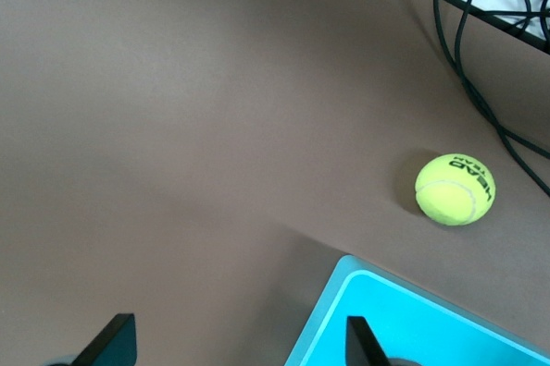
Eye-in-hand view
Operator: How big is the sideways gap from the hand to the ball seen at (454, 188), and which way, in inches?
Robot: 6.8 in right
Operator: If the end effector travels 3 in straight along where it's pointed, does it stop short of the ball seen at (454, 188)? (yes/no)
Robot: Yes
